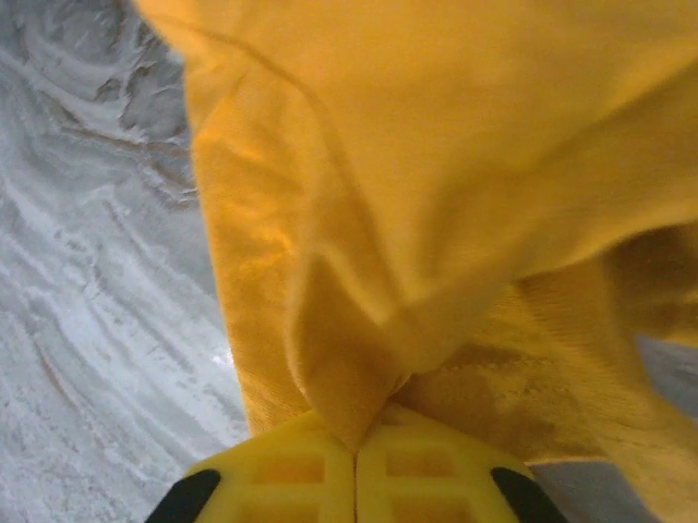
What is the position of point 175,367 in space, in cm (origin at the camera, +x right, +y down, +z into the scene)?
(-4.9, 2.9, 11.8)

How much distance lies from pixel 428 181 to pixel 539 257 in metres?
0.03

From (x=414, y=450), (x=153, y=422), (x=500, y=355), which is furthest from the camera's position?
(x=153, y=422)

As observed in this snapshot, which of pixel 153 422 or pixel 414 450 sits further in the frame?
pixel 153 422

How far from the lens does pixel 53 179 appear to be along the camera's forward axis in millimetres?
129

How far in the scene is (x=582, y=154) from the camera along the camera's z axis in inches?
3.12

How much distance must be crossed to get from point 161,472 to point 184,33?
120 mm

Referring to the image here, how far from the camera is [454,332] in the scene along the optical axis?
0.09 meters

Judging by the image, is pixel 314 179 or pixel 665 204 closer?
pixel 665 204

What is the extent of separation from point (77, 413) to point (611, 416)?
0.477 feet

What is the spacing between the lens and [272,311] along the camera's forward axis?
100mm

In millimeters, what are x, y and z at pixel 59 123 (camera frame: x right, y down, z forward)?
(-88, -42, 127)

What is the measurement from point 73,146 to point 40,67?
28mm

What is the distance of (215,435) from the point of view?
0.12 meters

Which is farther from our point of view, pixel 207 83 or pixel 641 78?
pixel 207 83

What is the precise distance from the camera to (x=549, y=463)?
8.7 cm

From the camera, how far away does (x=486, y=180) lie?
3.31 inches

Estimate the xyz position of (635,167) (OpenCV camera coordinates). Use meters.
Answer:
(0.051, -0.017, 0.076)

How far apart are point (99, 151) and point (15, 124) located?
1.43 inches

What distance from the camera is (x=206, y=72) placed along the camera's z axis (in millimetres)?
106

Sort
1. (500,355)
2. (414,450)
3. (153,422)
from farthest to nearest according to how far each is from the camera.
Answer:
(153,422) > (500,355) > (414,450)

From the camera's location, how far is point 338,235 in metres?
0.09

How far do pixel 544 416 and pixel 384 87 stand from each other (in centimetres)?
7.6
